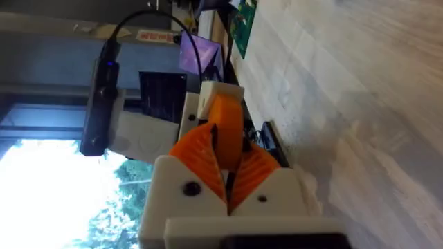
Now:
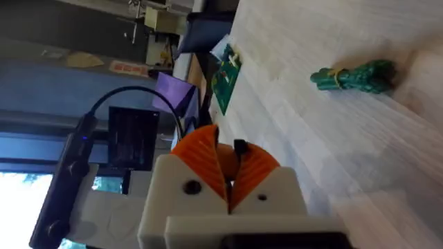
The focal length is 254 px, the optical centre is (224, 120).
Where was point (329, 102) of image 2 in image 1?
[335, 11]
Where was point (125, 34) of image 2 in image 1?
[148, 4]
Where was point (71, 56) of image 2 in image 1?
[100, 28]
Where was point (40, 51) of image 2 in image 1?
[72, 26]
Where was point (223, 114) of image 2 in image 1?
[243, 58]
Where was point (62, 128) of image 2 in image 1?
hidden
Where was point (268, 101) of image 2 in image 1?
[281, 30]
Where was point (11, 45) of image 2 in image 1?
[46, 22]
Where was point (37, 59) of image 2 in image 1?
[70, 34]
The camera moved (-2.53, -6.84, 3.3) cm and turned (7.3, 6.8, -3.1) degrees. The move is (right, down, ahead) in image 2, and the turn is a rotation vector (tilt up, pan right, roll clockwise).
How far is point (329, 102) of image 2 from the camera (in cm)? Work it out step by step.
Match in image 1: (335, 11)
Lens distortion: small
Corrected for the turn = (335, 11) rotated by (-7.3, -6.8, 3.1) degrees = (301, 56)
Disparity in y = 56 - 102 = -46 px
Pixels from centre = 56 - 120 = -64 px
Depth = (focal length · move down - pixels from centre · move ahead) / disparity = (254 · (-6.84) - (-64) · 3.3) / (-46) = (-1737.36 - (-211.2)) / (-46) = -1526.16 / (-46) = 33.2 cm
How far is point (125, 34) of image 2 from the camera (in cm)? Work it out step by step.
Match in image 1: (148, 4)
Lens distortion: small
Corrected for the turn = (148, 4) rotated by (-7.3, -6.8, 3.1) degrees = (124, 33)
Disparity in x = 124 - 125 = -1 px, too small to triangulate
Depth by eye ≈ 540.9 cm
